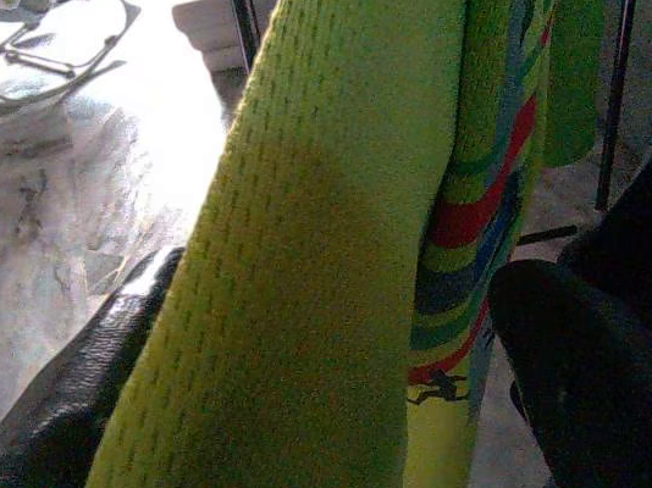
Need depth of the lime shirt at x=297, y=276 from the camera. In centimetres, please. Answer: 6.3 cm.
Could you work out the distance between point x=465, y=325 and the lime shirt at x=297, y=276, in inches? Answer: 2.8 in.
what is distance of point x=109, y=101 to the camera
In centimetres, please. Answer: 129.5 cm.
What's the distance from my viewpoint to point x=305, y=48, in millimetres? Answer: 62 mm.
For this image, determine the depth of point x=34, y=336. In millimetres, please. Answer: 876 mm.
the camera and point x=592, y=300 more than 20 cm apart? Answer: Nope.
